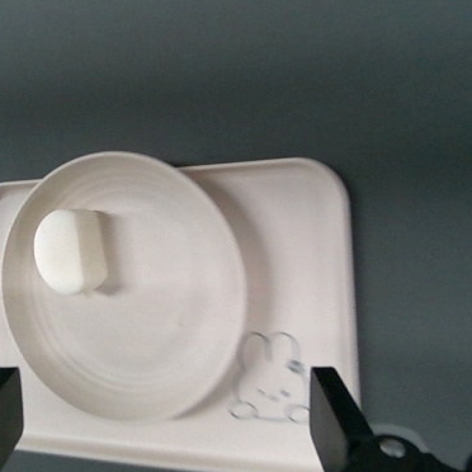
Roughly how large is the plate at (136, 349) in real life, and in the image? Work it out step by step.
Physical size ≈ 20.7 cm
Edges: (123, 152), (123, 419)
Apparent size = 419 - 152 = 267 px
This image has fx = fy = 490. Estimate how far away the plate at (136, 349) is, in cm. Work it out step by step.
Depth = focal length * physical size / apparent size = 490 * 20.7 / 267 = 38.0 cm
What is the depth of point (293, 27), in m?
0.350
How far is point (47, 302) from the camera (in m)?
0.406
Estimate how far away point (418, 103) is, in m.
0.325
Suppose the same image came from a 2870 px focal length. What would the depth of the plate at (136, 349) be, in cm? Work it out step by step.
Depth = focal length * physical size / apparent size = 2870 * 20.7 / 267 = 222.5 cm
